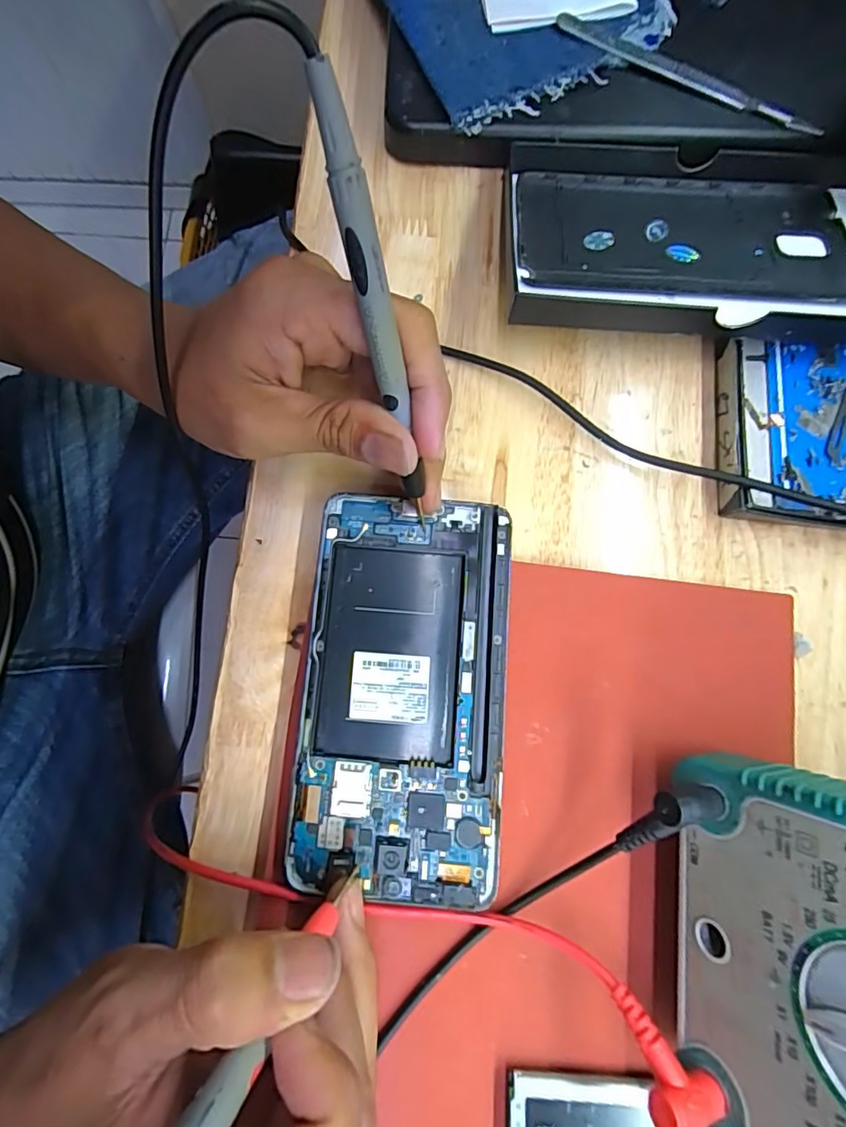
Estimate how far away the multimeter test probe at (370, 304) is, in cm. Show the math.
Edges: (320, 52), (415, 497)
Real size parallel to the image plane ≈ 14.3 cm
Apparent size = √((415 - 320)² + (497 - 52)²) = 455 px
Focal length ≈ 530 px
Depth = focal length · real size / apparent size = 530 · 14.3 / 455 = 16.7 cm
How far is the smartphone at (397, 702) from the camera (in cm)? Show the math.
Edges: (399, 502), (374, 900)
Real size parallel to the image plane ≈ 15.6 cm
Apparent size = √((399 - 374)² + (900 - 502)²) = 399 px
Depth = focal length · real size / apparent size = 530 · 15.6 / 399 = 20.7 cm
